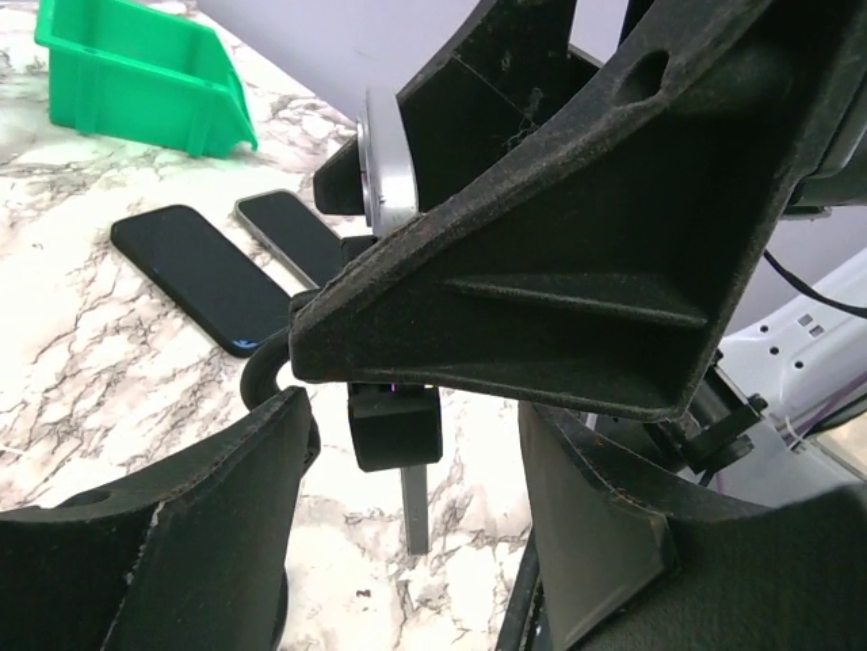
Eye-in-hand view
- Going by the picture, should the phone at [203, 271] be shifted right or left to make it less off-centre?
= right
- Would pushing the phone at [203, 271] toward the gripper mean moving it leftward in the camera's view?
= no
